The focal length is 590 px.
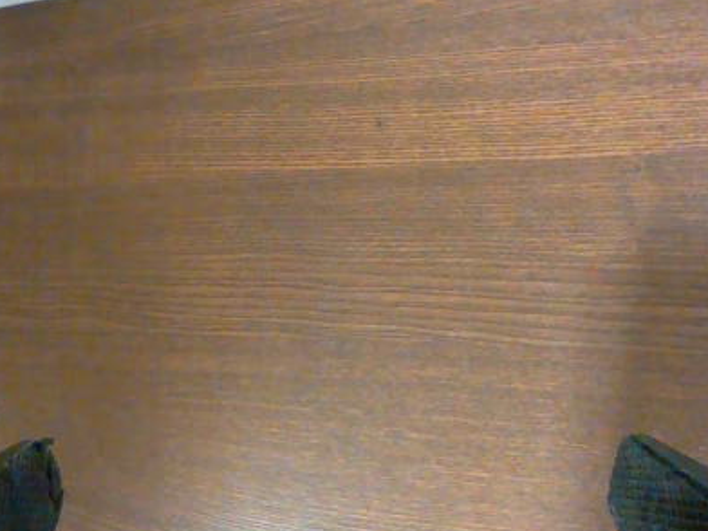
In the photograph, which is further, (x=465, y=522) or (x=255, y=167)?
(x=255, y=167)

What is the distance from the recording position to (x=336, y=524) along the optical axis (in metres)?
0.359

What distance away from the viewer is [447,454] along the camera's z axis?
0.341 m

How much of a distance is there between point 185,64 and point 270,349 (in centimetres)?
21.0

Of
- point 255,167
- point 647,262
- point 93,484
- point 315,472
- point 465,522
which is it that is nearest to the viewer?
point 647,262

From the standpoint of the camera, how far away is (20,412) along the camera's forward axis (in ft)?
1.444

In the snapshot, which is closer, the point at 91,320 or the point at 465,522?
the point at 465,522

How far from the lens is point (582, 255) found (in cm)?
32.4

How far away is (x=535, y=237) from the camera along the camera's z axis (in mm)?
333

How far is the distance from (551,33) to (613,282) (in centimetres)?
14.6

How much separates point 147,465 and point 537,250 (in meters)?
0.296

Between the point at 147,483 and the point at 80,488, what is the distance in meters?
0.059

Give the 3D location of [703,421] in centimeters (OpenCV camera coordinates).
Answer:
(17.9, 8.0, 30.2)

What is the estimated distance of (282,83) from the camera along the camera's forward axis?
387 mm

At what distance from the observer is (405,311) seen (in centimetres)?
35.3

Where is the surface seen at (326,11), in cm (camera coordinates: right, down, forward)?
(-1.9, -16.5, 38.0)

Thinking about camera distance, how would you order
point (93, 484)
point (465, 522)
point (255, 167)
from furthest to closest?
point (93, 484)
point (255, 167)
point (465, 522)

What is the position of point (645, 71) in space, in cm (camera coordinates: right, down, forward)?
(15.8, -10.6, 31.9)

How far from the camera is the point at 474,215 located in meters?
0.344

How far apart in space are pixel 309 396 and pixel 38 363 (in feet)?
0.728

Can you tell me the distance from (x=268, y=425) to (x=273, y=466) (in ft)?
0.086

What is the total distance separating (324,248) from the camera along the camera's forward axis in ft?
1.219

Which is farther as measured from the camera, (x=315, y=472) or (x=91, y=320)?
(x=91, y=320)
